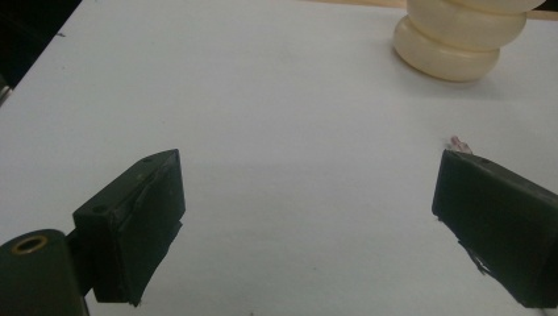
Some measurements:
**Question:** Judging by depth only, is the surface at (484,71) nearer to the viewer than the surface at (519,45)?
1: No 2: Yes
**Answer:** 2

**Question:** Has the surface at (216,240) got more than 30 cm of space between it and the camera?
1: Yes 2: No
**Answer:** 2

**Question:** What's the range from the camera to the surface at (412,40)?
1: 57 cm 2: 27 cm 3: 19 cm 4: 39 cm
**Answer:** 2

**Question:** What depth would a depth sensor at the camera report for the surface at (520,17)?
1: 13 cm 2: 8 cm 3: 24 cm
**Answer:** 3

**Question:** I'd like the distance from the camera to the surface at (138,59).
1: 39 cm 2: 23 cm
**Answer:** 2

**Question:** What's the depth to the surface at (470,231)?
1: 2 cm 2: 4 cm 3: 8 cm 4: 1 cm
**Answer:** 3

